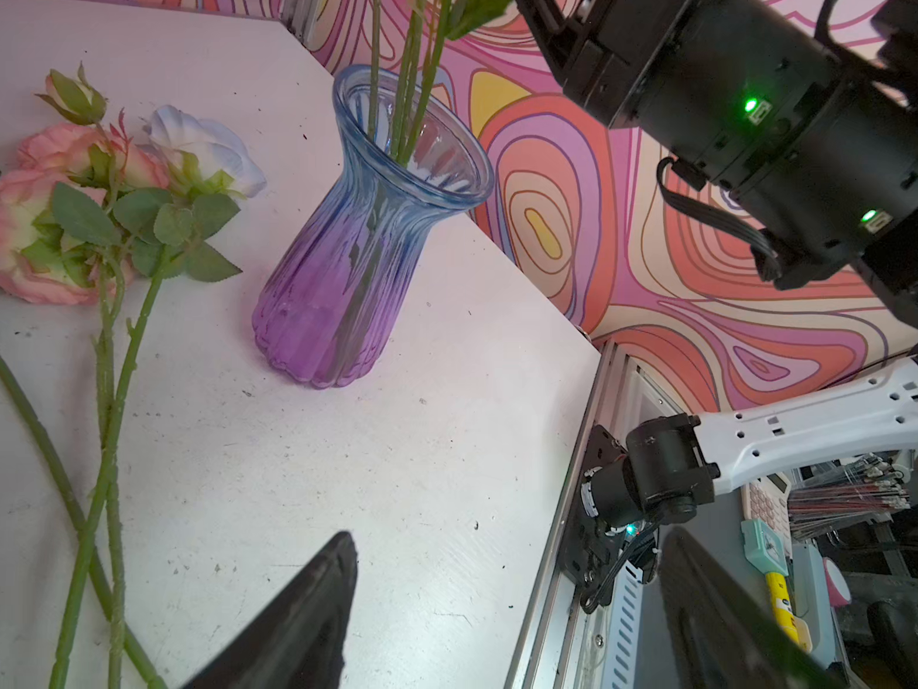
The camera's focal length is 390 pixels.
If the green stem at (67, 636) were knocked directly away from the vase at (324, 316), would it slide toward the left or right edge of the picture?
A: right B: left
Answer: B: left
Would shifting the green stem at (67, 636) to the right, in the camera's view, reduce its clearance from the vase at (324, 316)?
A: yes B: no
Answer: A: yes
